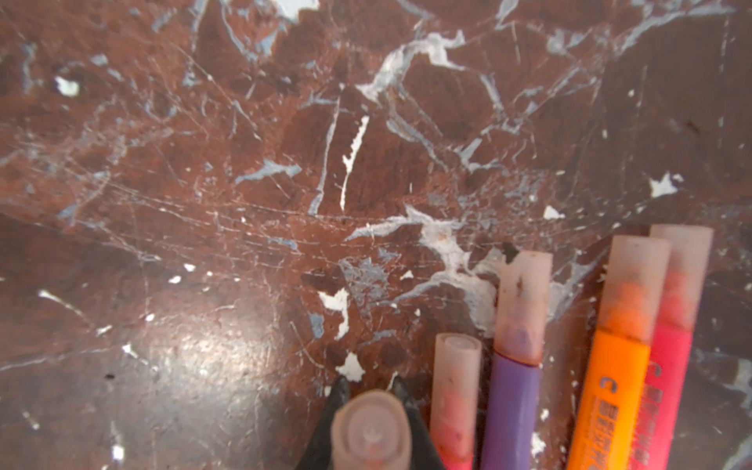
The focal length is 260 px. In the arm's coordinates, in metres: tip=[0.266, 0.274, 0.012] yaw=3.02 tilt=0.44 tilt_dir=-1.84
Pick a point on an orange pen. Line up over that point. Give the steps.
Orange pen: at (638, 258)
Spot straight below the gripper: (362, 382)
Error right in the picture ≈ 0.101 m
Error up in the picture ≈ 0.043 m
Picture right, in the arm's axes = (cos(yaw), sin(yaw)) = (cos(3.02), sin(3.02)) = (-0.993, 0.121)
Picture up, in the arm's axes = (-sin(yaw), cos(yaw)) = (-0.121, -0.993)
Move = error right × picture right + error up × picture up = 0.101 × (-0.993, 0.121) + 0.043 × (-0.121, -0.993) = (-0.105, -0.030) m
New position = tip + move = (0.266, 0.274) + (-0.105, -0.030) = (0.161, 0.244) m
Distance to move = √((-0.105)² + (-0.030)²) = 0.109 m
Lined up already (within 0.02 m)? 0.109 ≥ 0.02, so no
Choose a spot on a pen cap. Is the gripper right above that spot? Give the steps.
Pen cap: at (526, 275)
Spot straight below the gripper: (362, 382)
Error right in the picture ≈ 0.056 m
Error up in the picture ≈ 0.038 m
Picture right, in the arm's axes = (cos(yaw), sin(yaw)) = (cos(3.02), sin(3.02)) = (-0.993, 0.121)
Picture up, in the arm's axes = (-sin(yaw), cos(yaw)) = (-0.121, -0.993)
Move = error right × picture right + error up × picture up = 0.056 × (-0.993, 0.121) + 0.038 × (-0.121, -0.993) = (-0.060, -0.031) m
New position = tip + move = (0.266, 0.274) + (-0.060, -0.031) = (0.206, 0.243) m
Distance to move = √((-0.060)² + (-0.031)²) = 0.068 m
Lined up (within 0.02 m)? 0.068 ≥ 0.02, so no
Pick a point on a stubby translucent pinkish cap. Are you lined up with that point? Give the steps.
Stubby translucent pinkish cap: at (458, 348)
Spot straight below the gripper: (362, 382)
Error right in the picture ≈ 0.031 m
Error up in the picture ≈ 0.016 m
Picture right, in the arm's axes = (cos(yaw), sin(yaw)) = (cos(3.02), sin(3.02)) = (-0.993, 0.121)
Picture up, in the arm's axes = (-sin(yaw), cos(yaw)) = (-0.121, -0.993)
Move = error right × picture right + error up × picture up = 0.031 × (-0.993, 0.121) + 0.016 × (-0.121, -0.993) = (-0.033, -0.012) m
New position = tip + move = (0.266, 0.274) + (-0.033, -0.012) = (0.233, 0.262) m
Distance to move = √((-0.033)² + (-0.012)²) = 0.035 m
Lined up (within 0.02 m)? 0.035 ≥ 0.02, so no
